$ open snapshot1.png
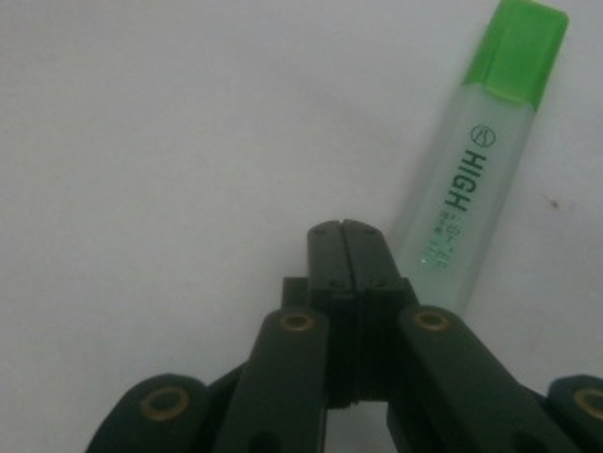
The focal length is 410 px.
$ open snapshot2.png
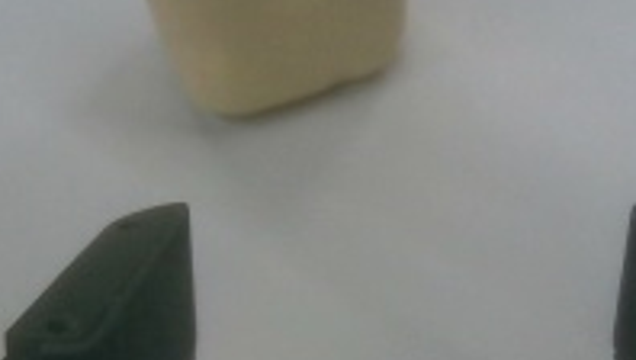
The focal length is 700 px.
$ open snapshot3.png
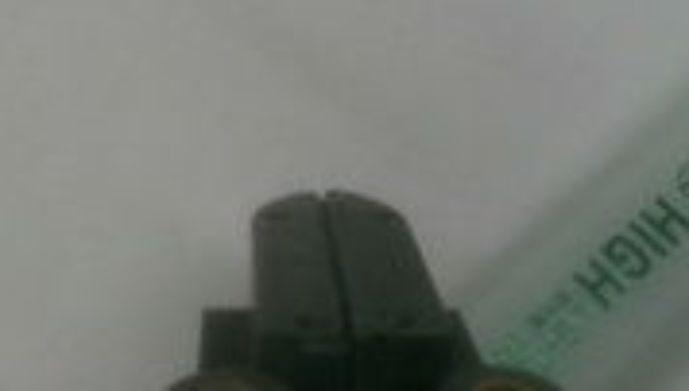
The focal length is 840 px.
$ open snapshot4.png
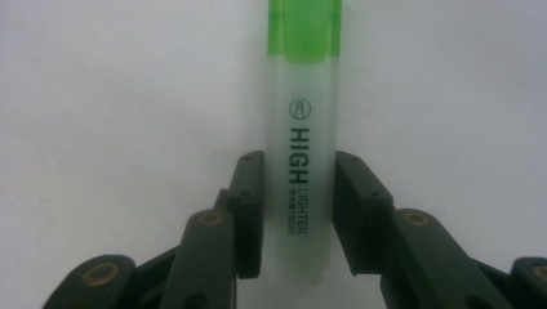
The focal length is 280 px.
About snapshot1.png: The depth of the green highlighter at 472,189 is 5 in.
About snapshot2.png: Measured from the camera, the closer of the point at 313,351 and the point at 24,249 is the point at 313,351.
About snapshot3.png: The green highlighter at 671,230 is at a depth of 5 in.
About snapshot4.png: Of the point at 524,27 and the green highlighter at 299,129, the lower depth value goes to the green highlighter at 299,129.
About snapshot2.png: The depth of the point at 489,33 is 11 in.
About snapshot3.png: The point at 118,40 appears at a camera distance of 6 in.
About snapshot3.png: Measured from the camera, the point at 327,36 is 6 in away.
